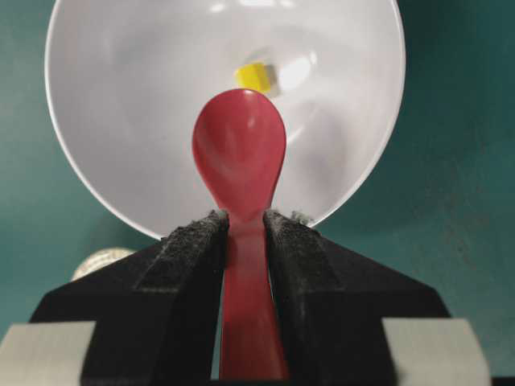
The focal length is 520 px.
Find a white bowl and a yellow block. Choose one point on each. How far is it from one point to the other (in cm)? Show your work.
White bowl: at (134, 67), depth ≈ 24.9 cm
Yellow block: at (251, 75), depth ≈ 25.1 cm
Difference in the image plane ≈ 5.6 cm
Depth difference = 25.1 - 24.9 = 0.2 cm
Distance = √(difference in the image plane² + depth difference²) = √(5.6² + 0.2²) = 5.6 cm
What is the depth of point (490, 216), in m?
0.27
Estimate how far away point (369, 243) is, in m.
0.28
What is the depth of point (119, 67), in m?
0.24
